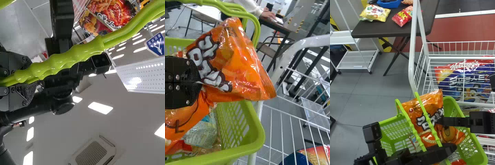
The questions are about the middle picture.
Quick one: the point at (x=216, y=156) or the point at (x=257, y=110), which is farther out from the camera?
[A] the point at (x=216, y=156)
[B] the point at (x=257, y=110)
B
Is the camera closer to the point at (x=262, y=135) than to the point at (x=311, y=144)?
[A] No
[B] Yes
B
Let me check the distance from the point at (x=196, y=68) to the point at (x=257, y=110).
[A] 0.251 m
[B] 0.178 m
B
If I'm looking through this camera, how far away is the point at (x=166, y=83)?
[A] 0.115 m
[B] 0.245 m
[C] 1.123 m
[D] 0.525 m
A
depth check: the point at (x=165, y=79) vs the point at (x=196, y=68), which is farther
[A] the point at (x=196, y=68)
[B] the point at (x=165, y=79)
A
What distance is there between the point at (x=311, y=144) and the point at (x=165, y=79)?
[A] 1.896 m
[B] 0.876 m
A
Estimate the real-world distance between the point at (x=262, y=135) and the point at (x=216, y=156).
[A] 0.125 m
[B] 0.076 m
B
